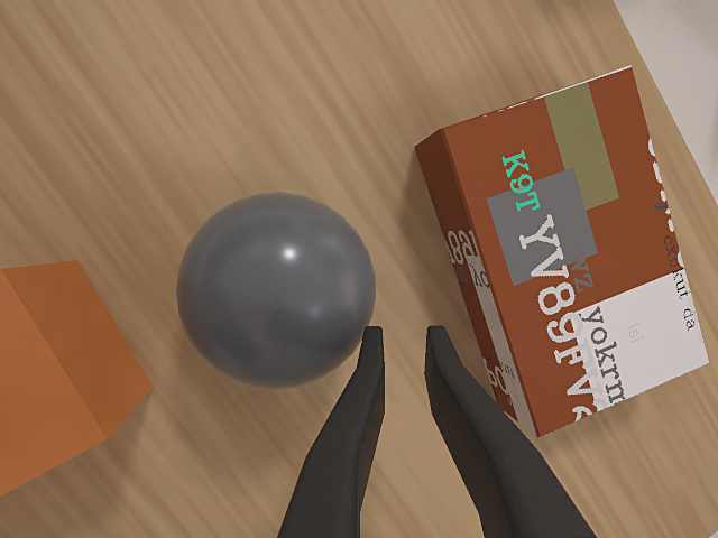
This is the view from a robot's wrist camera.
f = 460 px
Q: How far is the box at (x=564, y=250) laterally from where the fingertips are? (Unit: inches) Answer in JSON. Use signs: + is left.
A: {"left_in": -2}
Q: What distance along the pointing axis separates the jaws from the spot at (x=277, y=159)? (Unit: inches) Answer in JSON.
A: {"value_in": 2}
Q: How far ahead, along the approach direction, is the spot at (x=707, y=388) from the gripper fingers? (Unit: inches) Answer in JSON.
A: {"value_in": 2}
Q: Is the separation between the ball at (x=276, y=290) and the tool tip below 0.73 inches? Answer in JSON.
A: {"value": false}
